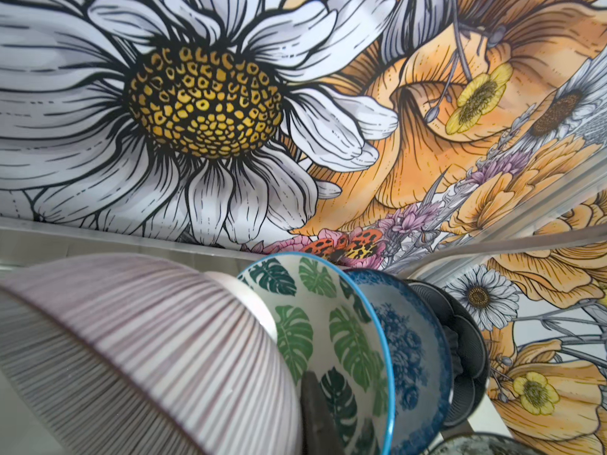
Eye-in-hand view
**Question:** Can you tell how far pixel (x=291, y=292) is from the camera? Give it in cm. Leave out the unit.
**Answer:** 17.2

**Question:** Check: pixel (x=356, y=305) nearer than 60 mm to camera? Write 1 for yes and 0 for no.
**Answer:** 0

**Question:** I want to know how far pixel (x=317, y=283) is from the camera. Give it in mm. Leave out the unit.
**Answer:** 152

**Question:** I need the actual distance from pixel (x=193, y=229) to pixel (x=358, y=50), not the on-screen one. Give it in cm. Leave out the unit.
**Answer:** 21.0

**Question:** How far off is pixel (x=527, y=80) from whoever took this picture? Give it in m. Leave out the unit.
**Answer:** 0.274

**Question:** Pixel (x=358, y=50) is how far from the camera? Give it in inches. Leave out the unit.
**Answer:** 7.6

